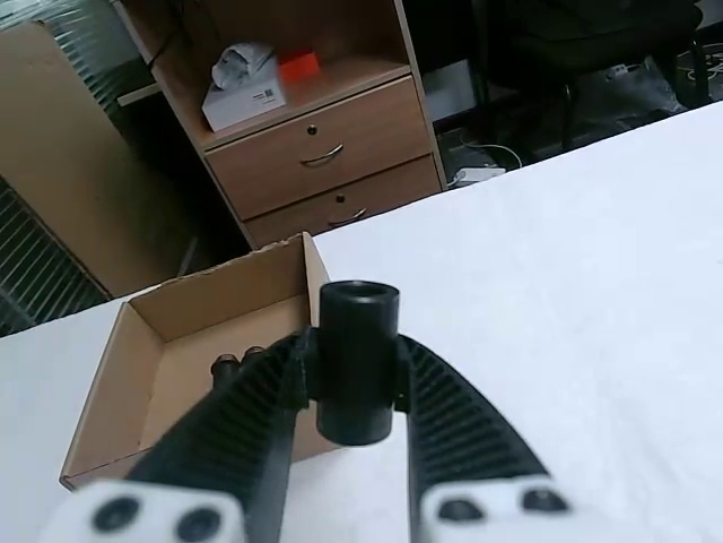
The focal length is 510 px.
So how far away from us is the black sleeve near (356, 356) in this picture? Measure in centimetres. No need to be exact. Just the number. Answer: 13
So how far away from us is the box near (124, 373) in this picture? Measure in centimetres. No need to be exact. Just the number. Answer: 33
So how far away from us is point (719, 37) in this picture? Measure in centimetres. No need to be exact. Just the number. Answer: 144
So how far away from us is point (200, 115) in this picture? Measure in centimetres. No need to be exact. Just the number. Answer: 98
